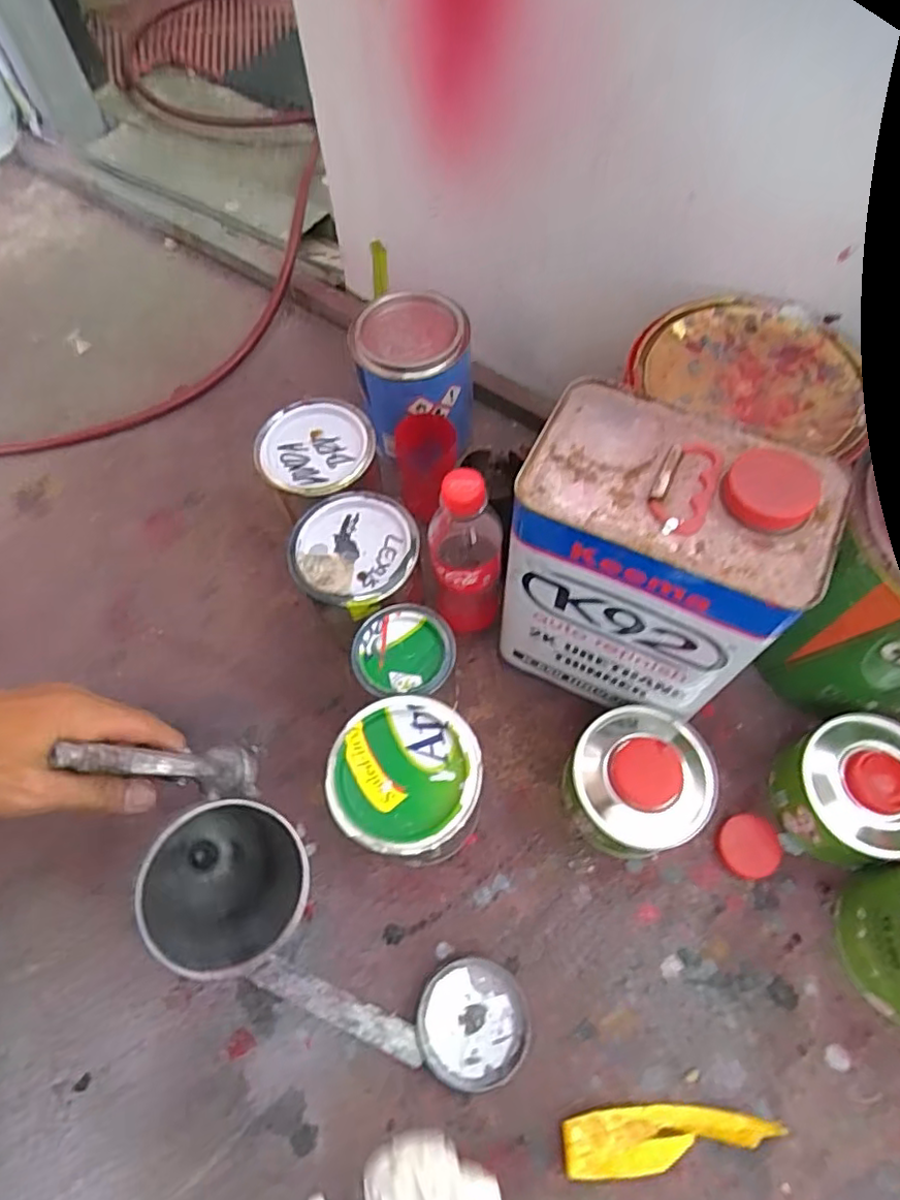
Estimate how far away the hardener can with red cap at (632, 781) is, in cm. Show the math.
Edge pixels: (564, 783), (719, 783)
True span ≈ 11.5 cm
Span in the image = 719 − 564 = 155 px
Focal length ≈ 650 px
Depth = focal length × true span / span in the image = 650 × 11.5 / 155 = 48.2 cm
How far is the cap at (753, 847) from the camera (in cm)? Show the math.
Edge pixels: (749, 813), (749, 881)
True span ≈ 5.2 cm
Span in the image = 881 − 813 = 68 px
Depth = focal length × true span / span in the image = 650 × 5.2 / 68 = 49.7 cm
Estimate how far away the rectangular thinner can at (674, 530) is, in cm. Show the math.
Edge pixels: (515, 481), (827, 588)
True span ≈ 22.7 cm
Span in the image = √((827 − 515)² + (588 − 481)²) = 330 px
Depth = focal length × true span / span in the image = 650 × 22.7 / 330 = 44.7 cm
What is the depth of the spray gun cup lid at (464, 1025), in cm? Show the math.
Edge pixels: (471, 956), (471, 1094)
True span ≈ 9.6 cm
Span in the image = 1094 − 956 = 138 px
Depth = focal length × true span / span in the image = 650 × 9.6 / 138 = 45.2 cm
